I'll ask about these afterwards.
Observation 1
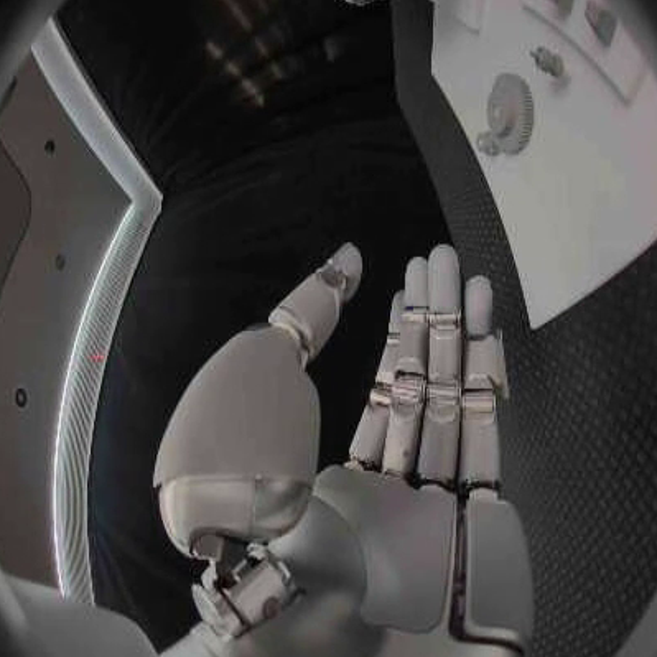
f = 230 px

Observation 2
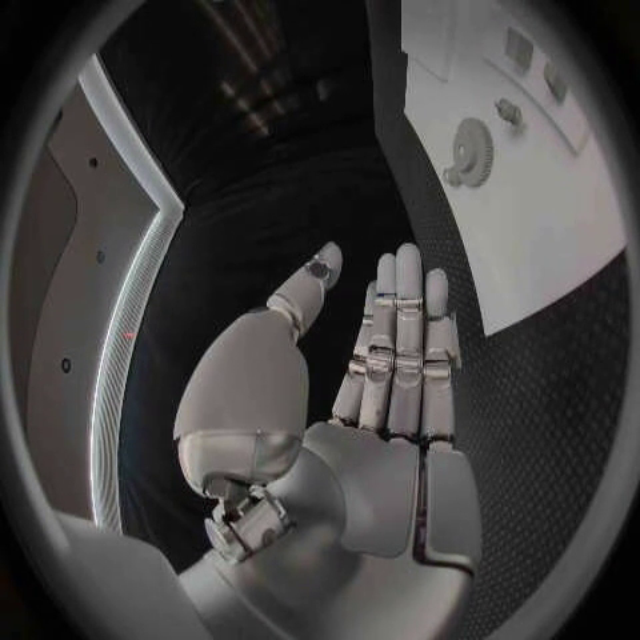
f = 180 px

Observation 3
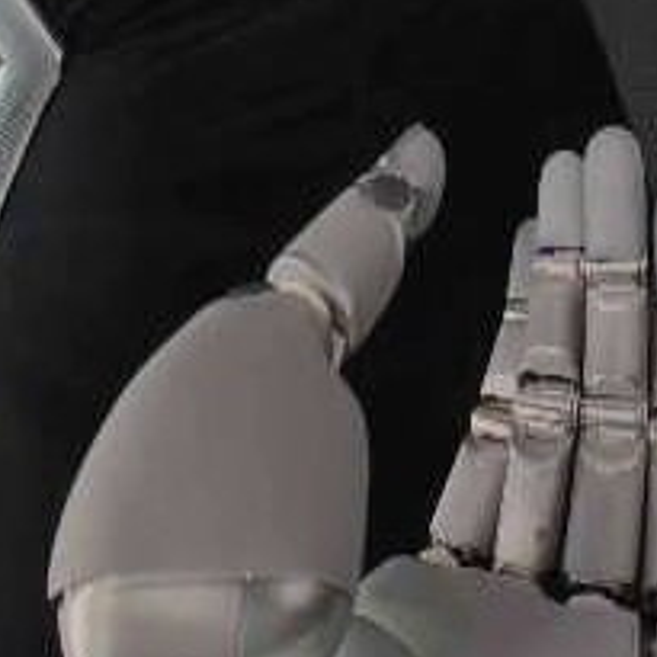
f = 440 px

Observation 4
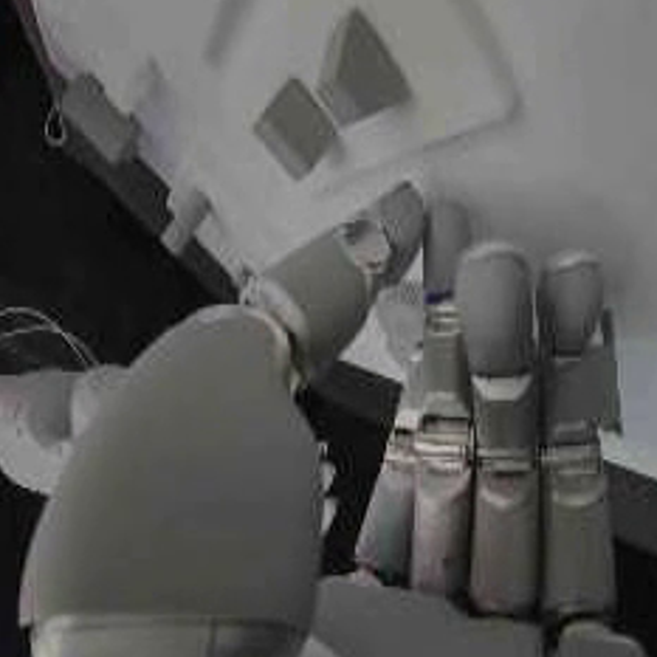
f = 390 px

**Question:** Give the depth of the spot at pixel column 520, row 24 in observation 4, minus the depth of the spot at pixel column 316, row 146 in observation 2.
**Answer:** -1.069 meters

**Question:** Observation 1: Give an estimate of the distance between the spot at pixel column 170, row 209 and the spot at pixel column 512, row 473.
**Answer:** 1.967 meters

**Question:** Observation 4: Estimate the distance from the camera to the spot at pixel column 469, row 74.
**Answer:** 0.074 meters

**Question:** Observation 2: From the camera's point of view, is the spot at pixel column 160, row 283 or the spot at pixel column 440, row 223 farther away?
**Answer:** the spot at pixel column 160, row 283

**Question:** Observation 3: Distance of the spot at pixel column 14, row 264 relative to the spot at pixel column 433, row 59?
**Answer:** 1.365 meters

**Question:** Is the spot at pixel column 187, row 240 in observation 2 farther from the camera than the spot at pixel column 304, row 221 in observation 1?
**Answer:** yes

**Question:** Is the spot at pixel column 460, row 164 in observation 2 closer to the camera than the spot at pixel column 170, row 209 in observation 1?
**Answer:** yes

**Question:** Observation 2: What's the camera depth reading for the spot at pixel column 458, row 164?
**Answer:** 0.119 meters

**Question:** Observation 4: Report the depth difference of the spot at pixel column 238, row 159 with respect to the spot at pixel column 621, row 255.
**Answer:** 0.097 meters

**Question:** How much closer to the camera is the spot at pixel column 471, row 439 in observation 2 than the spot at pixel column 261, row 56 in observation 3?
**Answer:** 0.948 meters

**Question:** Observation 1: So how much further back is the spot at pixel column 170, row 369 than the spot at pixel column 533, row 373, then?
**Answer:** 0.784 meters

